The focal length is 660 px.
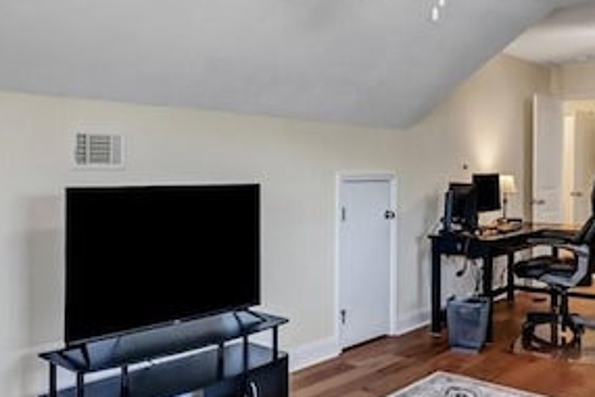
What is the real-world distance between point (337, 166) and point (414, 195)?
3.56 ft

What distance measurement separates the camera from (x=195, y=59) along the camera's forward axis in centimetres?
344

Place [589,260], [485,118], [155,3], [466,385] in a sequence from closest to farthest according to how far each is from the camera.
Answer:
1. [155,3]
2. [466,385]
3. [589,260]
4. [485,118]

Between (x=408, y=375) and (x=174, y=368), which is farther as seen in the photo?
(x=408, y=375)

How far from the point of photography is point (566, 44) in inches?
247

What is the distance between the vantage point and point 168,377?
3.35 meters

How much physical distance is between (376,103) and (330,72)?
0.75 meters

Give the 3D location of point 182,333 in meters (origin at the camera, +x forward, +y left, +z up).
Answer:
(3.67, 0.63, -0.74)

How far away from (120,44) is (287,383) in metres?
2.01

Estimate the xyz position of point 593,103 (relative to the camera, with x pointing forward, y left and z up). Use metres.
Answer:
(8.61, -3.91, 1.26)

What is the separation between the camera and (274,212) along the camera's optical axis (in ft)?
14.2

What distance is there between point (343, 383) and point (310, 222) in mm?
1093

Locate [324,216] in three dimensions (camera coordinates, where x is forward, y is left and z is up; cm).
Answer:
(472, -20, -12)

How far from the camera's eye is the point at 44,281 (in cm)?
319

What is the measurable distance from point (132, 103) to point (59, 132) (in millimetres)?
447

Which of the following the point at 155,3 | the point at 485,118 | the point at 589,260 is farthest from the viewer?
the point at 485,118

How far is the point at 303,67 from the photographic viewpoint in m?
3.97

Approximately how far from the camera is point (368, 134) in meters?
5.10

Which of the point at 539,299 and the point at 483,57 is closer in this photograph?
the point at 483,57

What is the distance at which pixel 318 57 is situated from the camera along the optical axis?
12.9ft

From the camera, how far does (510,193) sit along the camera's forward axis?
6.68 meters

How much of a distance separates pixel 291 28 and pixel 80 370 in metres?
2.03

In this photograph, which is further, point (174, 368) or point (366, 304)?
point (366, 304)
